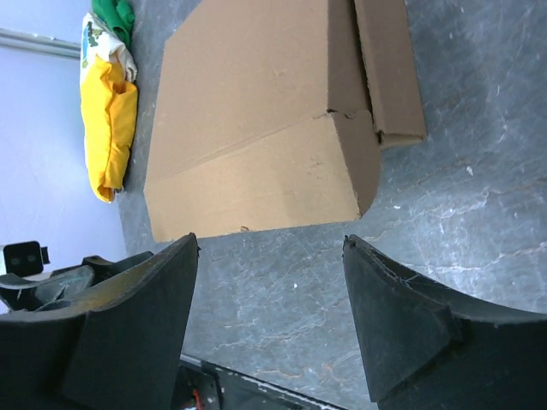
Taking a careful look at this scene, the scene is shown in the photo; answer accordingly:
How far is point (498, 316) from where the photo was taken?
2.47 inches

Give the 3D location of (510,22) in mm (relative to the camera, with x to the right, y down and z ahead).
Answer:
(144, -110, 201)

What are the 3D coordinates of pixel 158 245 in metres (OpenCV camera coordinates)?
(-0.216, 0.076, 0.626)

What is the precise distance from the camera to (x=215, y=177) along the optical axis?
0.258 meters

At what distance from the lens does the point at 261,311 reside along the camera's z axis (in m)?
0.414

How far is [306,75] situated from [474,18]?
0.405ft

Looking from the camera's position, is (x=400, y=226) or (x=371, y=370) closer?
(x=371, y=370)

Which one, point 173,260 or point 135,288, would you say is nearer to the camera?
point 135,288

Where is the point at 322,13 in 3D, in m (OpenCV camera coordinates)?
(0.028, -0.109, 0.189)

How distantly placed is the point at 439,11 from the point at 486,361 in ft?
0.822

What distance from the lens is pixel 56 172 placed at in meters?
0.769

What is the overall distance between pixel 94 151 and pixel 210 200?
50.6 cm

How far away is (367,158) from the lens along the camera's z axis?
19.0 cm

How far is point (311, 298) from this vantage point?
34.9cm

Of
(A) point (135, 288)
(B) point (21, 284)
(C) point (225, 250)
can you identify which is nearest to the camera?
(A) point (135, 288)

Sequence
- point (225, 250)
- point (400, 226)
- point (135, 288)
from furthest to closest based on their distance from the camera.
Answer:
point (225, 250) > point (400, 226) > point (135, 288)

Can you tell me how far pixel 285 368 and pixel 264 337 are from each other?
43 mm

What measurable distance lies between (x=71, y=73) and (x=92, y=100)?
300 millimetres

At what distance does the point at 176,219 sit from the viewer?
1.042 feet

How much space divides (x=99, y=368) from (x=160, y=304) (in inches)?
1.36

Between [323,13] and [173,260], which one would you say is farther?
[323,13]

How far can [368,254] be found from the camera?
11.8 cm

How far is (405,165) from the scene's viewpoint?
259mm
